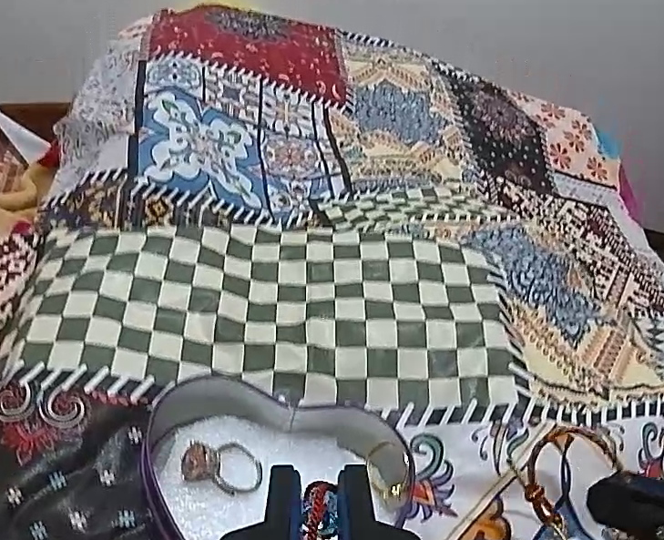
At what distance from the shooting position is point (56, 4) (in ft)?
3.852

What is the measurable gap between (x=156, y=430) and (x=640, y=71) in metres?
1.831

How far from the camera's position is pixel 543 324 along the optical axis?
308 millimetres

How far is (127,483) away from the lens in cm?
19.4

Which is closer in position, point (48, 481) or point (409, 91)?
point (48, 481)

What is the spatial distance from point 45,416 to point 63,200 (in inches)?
11.74

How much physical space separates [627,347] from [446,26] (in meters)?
1.291

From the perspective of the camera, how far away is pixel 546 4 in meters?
1.364

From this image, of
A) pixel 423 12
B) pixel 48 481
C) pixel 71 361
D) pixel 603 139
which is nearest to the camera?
pixel 48 481

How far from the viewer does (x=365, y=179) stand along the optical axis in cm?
55.1

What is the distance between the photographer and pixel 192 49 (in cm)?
56.7

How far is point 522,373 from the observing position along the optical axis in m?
0.261

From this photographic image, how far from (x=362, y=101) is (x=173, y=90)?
0.249 metres

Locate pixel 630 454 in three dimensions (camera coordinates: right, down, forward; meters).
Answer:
(0.154, 0.090, 0.245)

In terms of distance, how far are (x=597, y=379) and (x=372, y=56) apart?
1.863 feet

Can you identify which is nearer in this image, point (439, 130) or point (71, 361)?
point (71, 361)

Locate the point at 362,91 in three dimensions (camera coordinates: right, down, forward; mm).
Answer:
(38, -223, 672)

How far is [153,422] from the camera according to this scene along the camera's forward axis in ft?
0.612

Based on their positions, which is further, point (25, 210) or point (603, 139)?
point (603, 139)

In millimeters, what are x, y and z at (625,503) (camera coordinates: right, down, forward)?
(108, 81, 170)

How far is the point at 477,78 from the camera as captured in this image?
0.816m

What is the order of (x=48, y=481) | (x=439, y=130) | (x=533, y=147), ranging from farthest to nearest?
(x=533, y=147), (x=439, y=130), (x=48, y=481)

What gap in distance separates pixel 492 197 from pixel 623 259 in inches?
7.61
